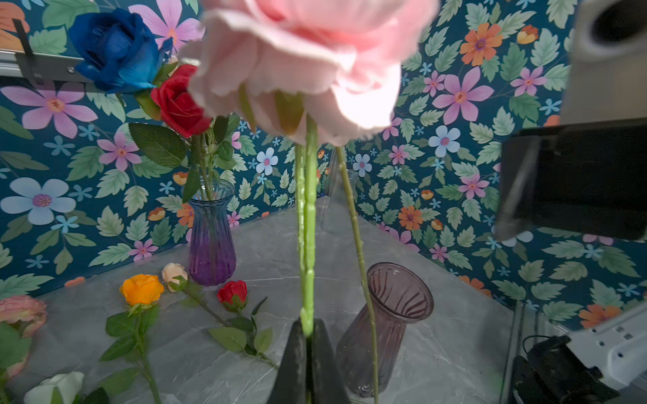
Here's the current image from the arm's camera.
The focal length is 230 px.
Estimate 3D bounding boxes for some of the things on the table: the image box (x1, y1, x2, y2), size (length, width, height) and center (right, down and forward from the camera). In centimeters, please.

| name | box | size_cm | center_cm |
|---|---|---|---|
| yellow artificial rose | [120, 274, 164, 306] | [5.4, 5.3, 5.2] | [-36.8, 17.6, 44.3] |

